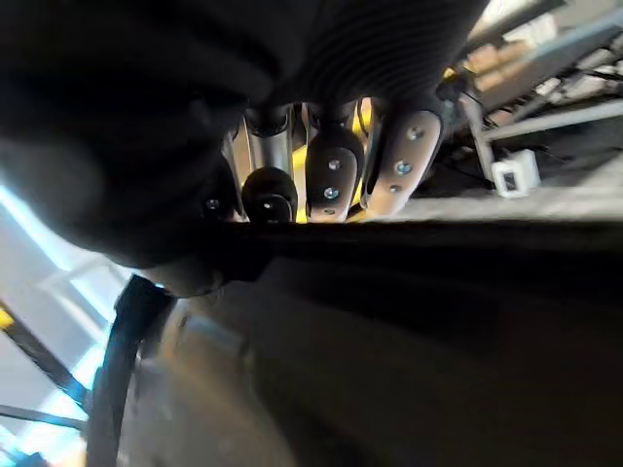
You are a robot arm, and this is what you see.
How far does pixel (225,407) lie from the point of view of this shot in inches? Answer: About 3 in.
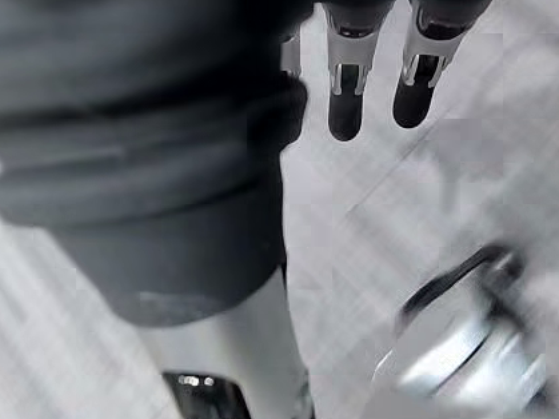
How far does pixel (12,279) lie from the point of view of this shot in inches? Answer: About 31 in.
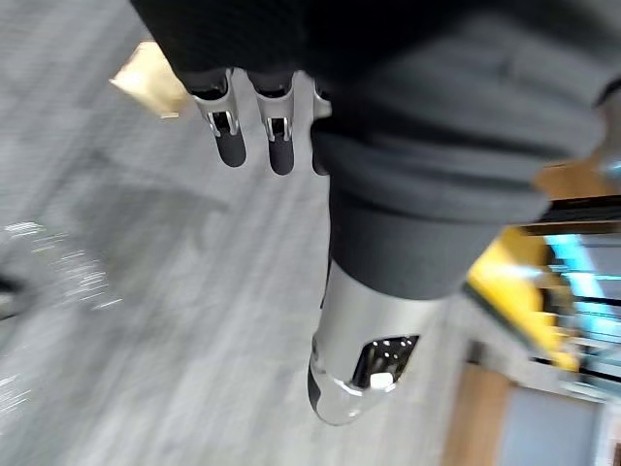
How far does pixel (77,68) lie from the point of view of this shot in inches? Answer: About 18 in.
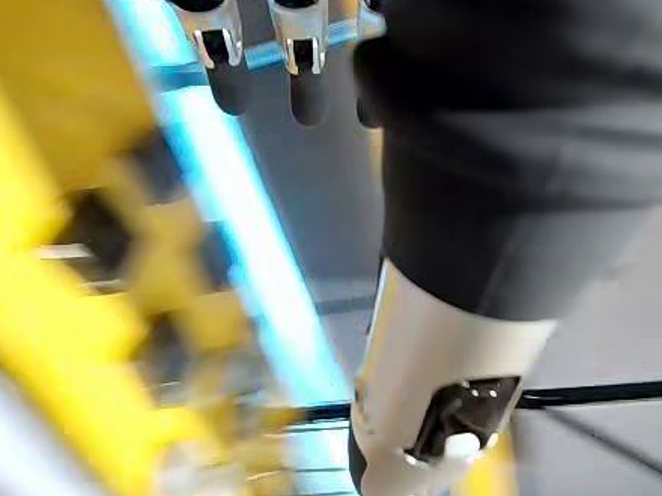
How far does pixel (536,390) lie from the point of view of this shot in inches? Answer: About 48 in.
